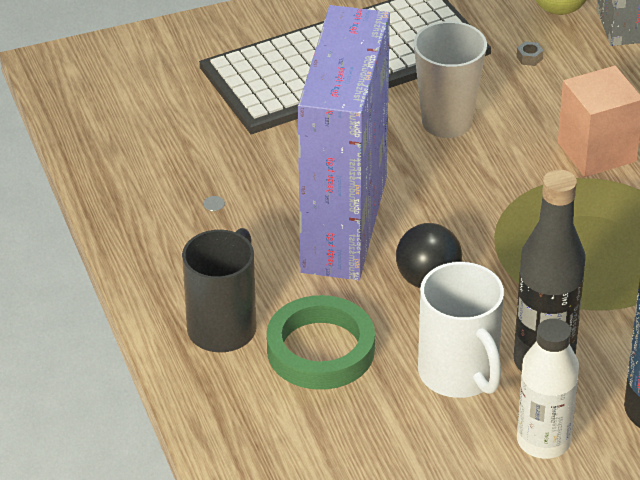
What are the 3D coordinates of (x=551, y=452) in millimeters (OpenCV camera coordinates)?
(216, 198, 2126)

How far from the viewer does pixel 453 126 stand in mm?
2455

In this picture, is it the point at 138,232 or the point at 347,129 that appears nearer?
the point at 347,129

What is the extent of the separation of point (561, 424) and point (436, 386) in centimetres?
14.3

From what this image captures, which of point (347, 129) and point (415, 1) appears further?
point (415, 1)

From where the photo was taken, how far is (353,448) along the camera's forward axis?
2141 millimetres

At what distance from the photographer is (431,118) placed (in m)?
2.45

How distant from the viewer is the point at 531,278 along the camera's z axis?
212.3 cm

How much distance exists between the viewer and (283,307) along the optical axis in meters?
2.25

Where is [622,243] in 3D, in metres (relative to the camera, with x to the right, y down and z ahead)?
(0.310, 0.004, 2.339)

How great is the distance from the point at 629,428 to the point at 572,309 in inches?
4.95

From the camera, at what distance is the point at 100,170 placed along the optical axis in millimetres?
2432

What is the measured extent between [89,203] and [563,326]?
1.916 feet

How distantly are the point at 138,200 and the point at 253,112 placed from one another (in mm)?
172

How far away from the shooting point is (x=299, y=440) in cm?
214.9

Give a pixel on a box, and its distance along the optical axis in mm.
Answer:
(343, 141), 2184 mm

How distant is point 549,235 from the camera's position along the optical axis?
2095 millimetres

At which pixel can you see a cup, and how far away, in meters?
(448, 76), 2.397 meters

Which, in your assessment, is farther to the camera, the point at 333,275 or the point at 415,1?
the point at 415,1
